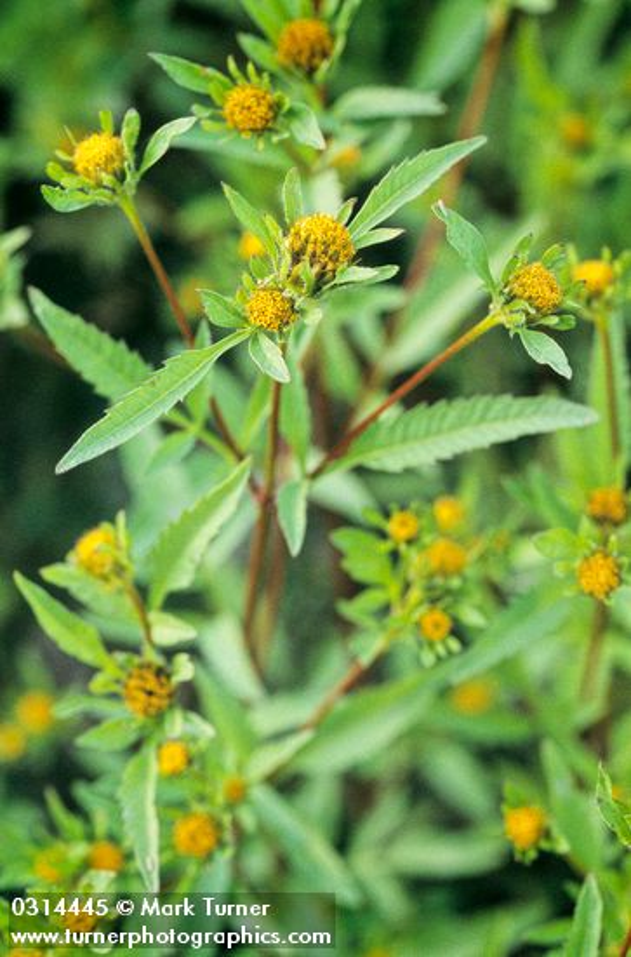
Could a parallel gripper set to 3 centimetres close around the green leaf at pixel (459,430)? Write 1 for yes and 0 for no.
1
How far is the green leaf at pixel (459,430) from where the picture was taken? No need to be exact. Spell it out.
thirty-four centimetres
Compute the real length of the green leaf at pixel (459,430). No need to be exact. Spell it out.
six centimetres
